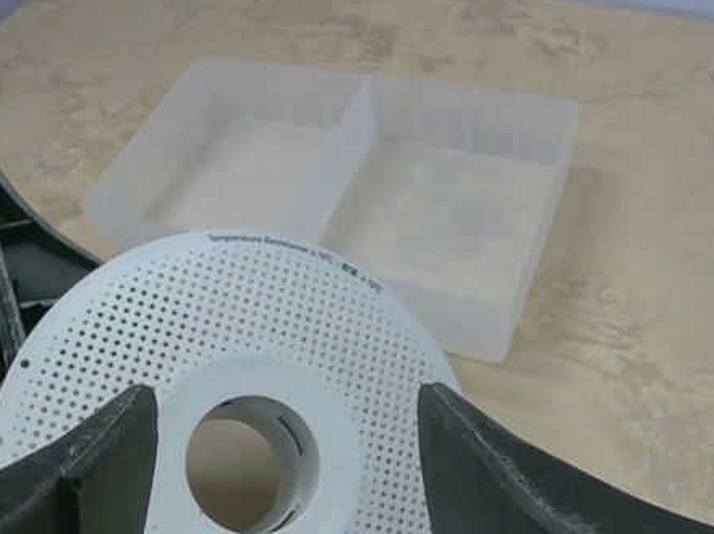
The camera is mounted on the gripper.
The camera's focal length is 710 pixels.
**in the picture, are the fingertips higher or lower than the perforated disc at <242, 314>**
Lower.

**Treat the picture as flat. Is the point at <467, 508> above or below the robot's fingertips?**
Below.

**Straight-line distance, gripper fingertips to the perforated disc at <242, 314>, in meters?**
Approximately 0.145 m.

